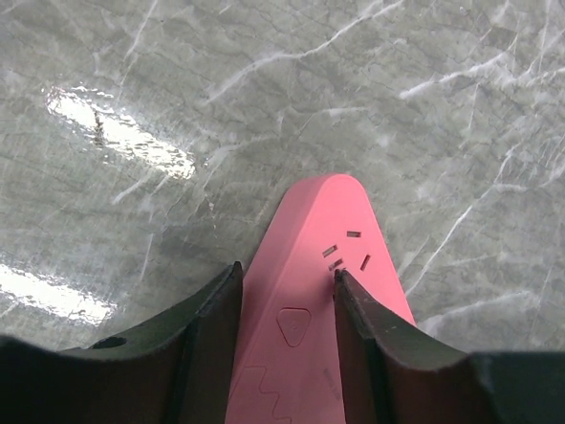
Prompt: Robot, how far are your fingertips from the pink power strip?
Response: It's 5cm.

